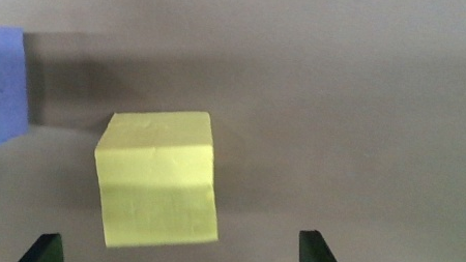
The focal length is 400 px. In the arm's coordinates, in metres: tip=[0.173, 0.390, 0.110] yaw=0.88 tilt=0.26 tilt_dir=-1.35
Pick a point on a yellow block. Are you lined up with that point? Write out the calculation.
Yellow block: at (154, 156)
Spot straight below the gripper: (194, 196)
Offset right in the picture ≈ -0.019 m
Offset up in the picture ≈ 0.020 m
Picture right, in the arm's axes = (cos(yaw), sin(yaw)) = (cos(0.88), sin(0.88)) = (0.637, 0.771)
Picture up, in the arm's axes = (-sin(yaw), cos(yaw)) = (-0.771, 0.637)
Move = offset right × picture right + offset up × picture up = -0.019 × (0.637, 0.771) + 0.020 × (-0.771, 0.637) = (-0.028, -0.002) m
New position = tip + move = (0.173, 0.390) + (-0.028, -0.002) = (0.145, 0.388) m
Length of the move = √((-0.028)² + (-0.002)²) = 0.028 m
Lined up (within 0.02 m)? 0.028 ≥ 0.02, so no
